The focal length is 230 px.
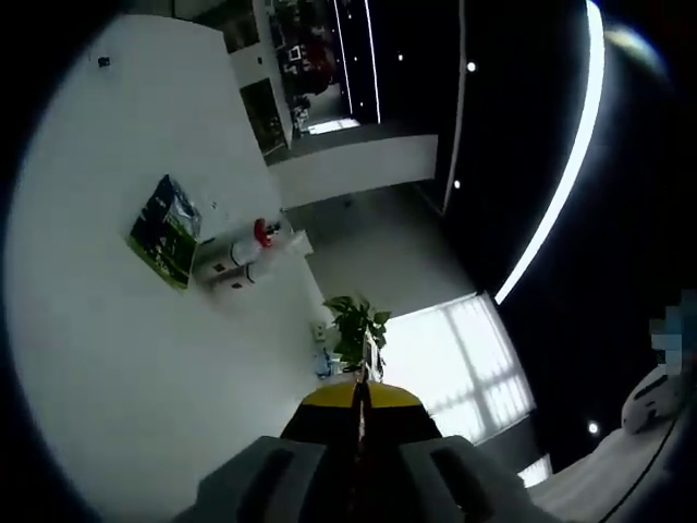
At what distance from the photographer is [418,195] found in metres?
3.705

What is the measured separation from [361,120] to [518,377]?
6.296 meters

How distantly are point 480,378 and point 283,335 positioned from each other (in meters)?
2.368

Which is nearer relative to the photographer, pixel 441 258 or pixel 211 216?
pixel 211 216

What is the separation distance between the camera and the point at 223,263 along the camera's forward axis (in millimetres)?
292

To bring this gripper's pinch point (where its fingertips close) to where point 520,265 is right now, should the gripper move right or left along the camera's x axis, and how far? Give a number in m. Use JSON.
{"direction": "right", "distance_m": 1.511}

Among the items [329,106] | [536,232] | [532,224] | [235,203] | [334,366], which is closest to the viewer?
[235,203]

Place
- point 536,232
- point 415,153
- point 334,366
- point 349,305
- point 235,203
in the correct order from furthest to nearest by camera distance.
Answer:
point 415,153 > point 536,232 > point 349,305 > point 334,366 > point 235,203

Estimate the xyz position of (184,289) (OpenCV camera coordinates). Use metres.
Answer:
(-0.240, 0.018, 0.249)

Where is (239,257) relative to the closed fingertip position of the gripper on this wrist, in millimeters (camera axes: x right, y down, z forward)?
(-169, -77, 172)

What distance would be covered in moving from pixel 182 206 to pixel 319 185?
103.09 inches

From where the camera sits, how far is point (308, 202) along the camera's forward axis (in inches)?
111.47

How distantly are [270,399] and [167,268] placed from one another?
34.0 centimetres

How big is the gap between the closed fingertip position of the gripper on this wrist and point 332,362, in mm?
914

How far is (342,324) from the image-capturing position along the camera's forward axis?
3.564ft

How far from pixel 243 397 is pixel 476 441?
8.353ft

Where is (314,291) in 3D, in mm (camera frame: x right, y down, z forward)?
(-284, 95, 1431)

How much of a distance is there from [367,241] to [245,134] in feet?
8.564

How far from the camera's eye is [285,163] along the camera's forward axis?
7.659ft

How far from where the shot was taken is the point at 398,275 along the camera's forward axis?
2887mm

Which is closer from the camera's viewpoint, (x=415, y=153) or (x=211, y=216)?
(x=211, y=216)

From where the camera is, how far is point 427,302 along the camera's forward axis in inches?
104.99

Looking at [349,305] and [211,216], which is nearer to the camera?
[211,216]

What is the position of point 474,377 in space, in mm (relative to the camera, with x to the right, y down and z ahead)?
(1272, 1119, 2146)

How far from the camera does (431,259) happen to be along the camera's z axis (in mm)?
2982

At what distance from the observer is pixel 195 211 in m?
0.310

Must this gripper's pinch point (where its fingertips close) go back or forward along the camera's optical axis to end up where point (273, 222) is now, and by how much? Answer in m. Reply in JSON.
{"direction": "forward", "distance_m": 0.198}
